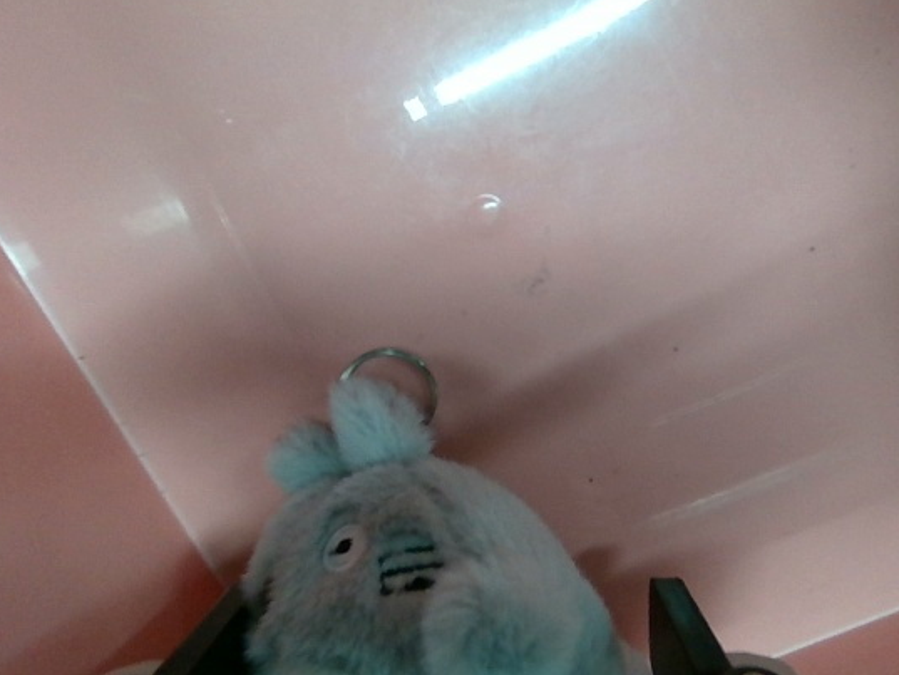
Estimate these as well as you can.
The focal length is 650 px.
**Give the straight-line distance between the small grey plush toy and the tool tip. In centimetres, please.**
6.1

